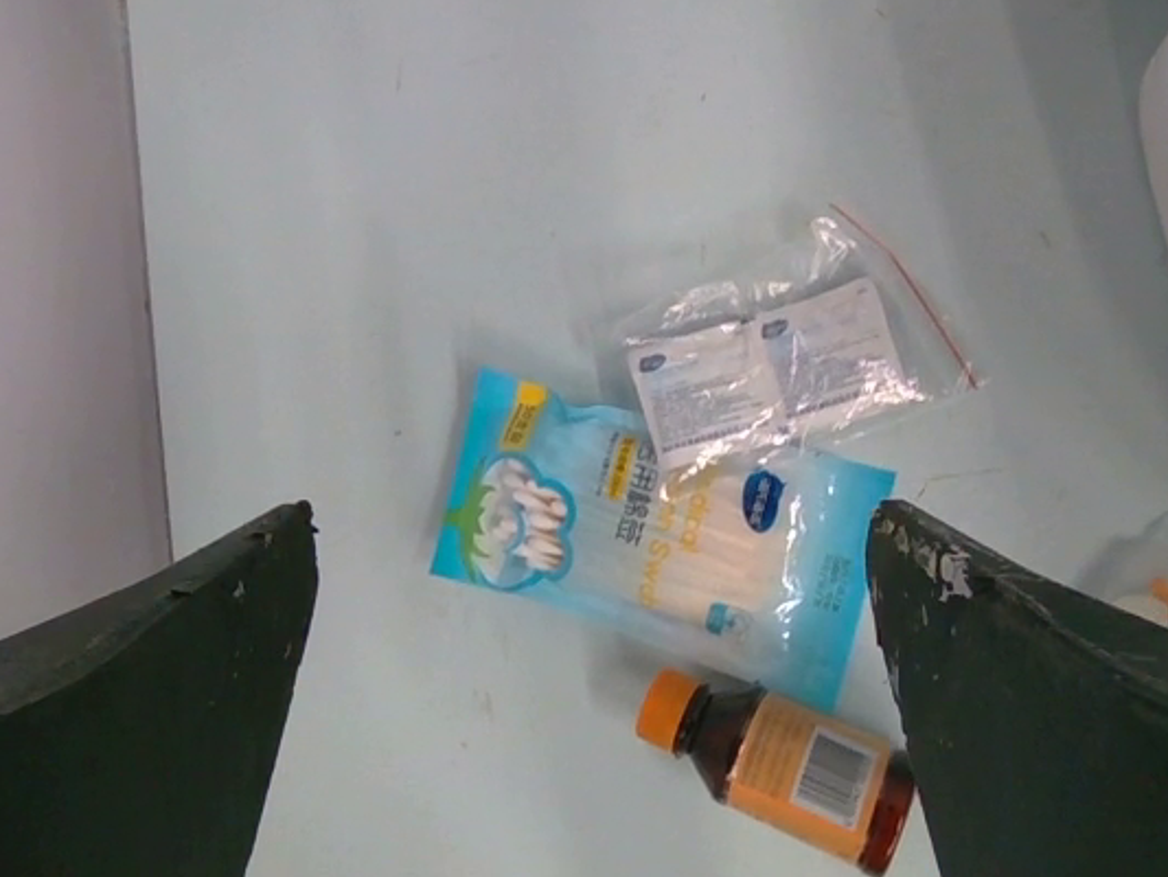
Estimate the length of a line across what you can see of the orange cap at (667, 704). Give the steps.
Actual size ~ 2.7 cm
Edges: (651, 741), (681, 673)
Size in the image = sqrt((681 - 651)**2 + (741 - 673)**2) = 74 px
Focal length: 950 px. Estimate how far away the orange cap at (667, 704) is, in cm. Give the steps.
Depth = focal length * actual size / size in the image = 950 * 2.7 / 74 = 34.7 cm
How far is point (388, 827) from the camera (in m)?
0.43
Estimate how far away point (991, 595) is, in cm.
10.2
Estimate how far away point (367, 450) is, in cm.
44.3
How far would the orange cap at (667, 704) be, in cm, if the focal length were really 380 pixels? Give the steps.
Depth = focal length * actual size / size in the image = 380 * 2.7 / 74 = 13.9 cm
